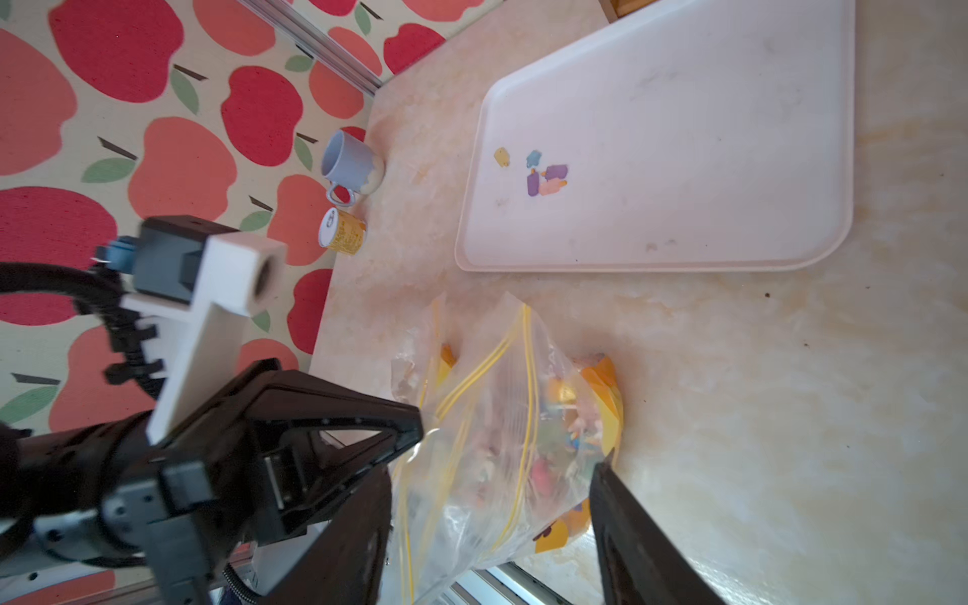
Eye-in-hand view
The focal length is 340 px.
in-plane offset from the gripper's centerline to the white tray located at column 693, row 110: Right: 18.7 cm and up: 8.8 cm
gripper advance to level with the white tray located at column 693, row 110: 28.5 cm
